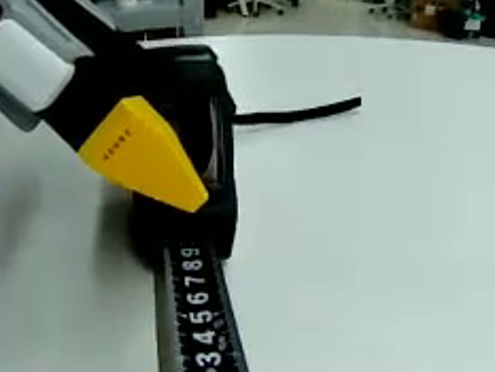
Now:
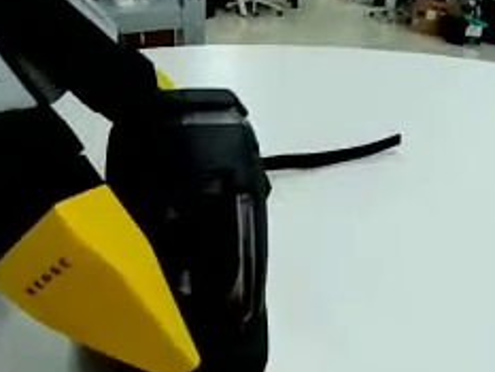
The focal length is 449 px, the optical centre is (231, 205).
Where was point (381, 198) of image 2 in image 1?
[341, 144]
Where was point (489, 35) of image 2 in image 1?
[488, 28]
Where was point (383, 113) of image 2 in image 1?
[353, 85]
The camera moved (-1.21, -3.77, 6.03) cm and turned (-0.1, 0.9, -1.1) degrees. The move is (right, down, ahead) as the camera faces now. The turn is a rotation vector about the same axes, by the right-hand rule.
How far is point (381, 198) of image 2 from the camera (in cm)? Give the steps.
In image 1: (341, 144)
Lens distortion: too large to triangulate
Estimated depth ~ 24.5 cm
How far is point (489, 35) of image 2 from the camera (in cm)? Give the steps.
In image 1: (488, 28)
Lens distortion: too large to triangulate
Estimated depth ~ 389.8 cm
